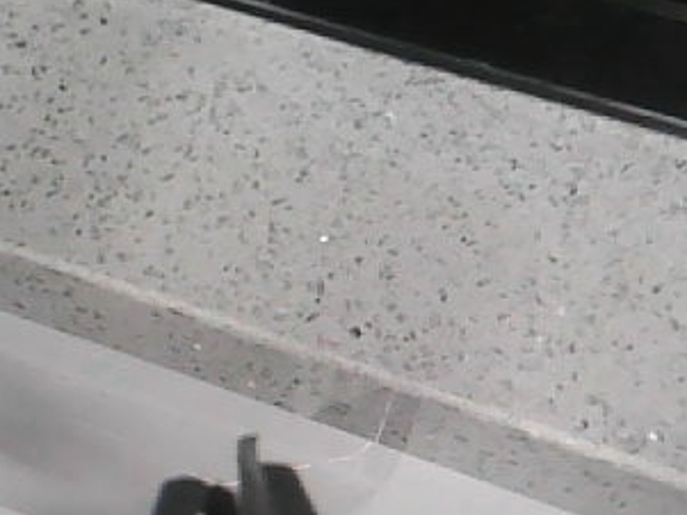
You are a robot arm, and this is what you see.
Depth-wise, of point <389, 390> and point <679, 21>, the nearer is point <389, 390>.
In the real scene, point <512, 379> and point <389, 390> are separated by 0.027 metres, point to point.
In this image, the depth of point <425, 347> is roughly 0.258 metres.
